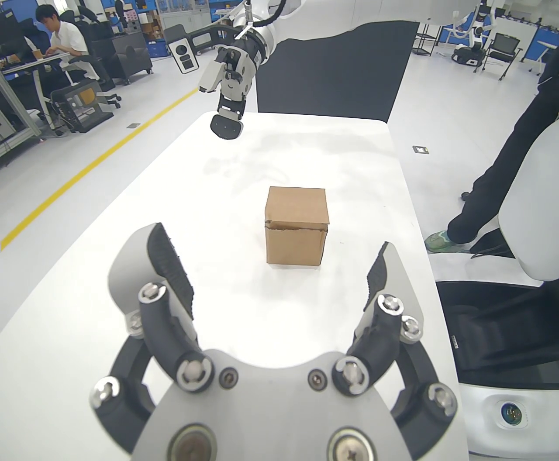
Query: Camera-to-point (187, 385) range? A rough figure will do.
Result: 2 inches
Query: What's the range from the camera to point (424, 373)? A rough figure will do.
Result: 3 inches
Query: How much distance separates the camera from point (431, 157)? A rough figure will do.
Result: 69 inches
Query: Estimate how far point (93, 61) lies from point (187, 385) in the physical scene. A rough figure will do.
Result: 152 inches
Query: Which one is deeper in the image, point (93, 61) or point (265, 321)?
Result: point (93, 61)
Query: Could you check if point (183, 432) is closer to the camera than 0.9 inches?
Result: nope
Query: Determine the distance from point (154, 44) to point (183, 432). A rough figure will do.
Result: 287 inches
Query: How far from the camera would you say point (154, 44) is? A rough figure will do.
Result: 189 inches
